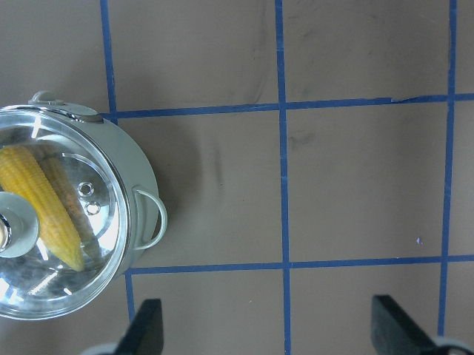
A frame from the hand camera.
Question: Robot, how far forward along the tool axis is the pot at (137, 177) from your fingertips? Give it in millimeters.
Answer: approx. 254 millimeters

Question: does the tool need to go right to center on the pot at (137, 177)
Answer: no

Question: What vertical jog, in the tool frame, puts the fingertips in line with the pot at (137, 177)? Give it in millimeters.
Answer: up: 35 millimeters

